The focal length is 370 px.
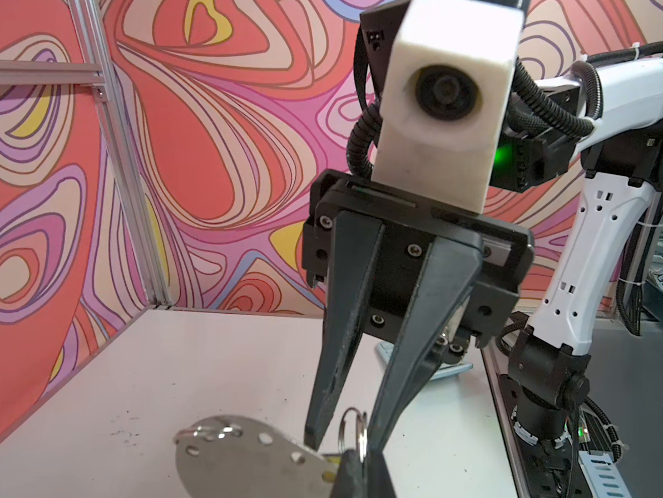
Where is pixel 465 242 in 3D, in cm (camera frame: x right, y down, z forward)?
(5.5, -0.2, 14.7)

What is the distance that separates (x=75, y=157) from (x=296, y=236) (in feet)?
1.393

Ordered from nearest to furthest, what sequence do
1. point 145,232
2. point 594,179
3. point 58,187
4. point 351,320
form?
point 351,320
point 594,179
point 58,187
point 145,232

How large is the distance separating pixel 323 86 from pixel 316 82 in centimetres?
1.4

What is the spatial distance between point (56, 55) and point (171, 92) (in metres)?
0.178

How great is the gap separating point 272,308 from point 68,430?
0.425 meters

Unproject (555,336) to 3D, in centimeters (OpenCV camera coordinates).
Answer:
(27.2, 9.9, 42.8)

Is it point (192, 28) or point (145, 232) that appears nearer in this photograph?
point (192, 28)

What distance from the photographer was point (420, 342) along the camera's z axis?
126mm

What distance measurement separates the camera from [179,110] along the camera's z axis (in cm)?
76.7

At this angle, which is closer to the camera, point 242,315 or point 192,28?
point 192,28

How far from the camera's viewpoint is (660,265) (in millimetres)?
740

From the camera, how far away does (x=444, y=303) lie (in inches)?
5.23

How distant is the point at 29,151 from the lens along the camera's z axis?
65.3cm

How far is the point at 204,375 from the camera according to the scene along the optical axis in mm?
660

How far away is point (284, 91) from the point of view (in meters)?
0.711

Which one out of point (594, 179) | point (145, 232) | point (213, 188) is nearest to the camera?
point (594, 179)

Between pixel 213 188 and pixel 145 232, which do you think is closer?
pixel 213 188

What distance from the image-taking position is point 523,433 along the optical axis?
1.562 ft

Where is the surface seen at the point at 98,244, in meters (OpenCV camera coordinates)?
(-0.458, -0.006, 0.783)

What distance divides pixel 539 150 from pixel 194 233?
30.44 inches

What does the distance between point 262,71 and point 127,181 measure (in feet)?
1.211

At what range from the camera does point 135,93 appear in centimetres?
77.4
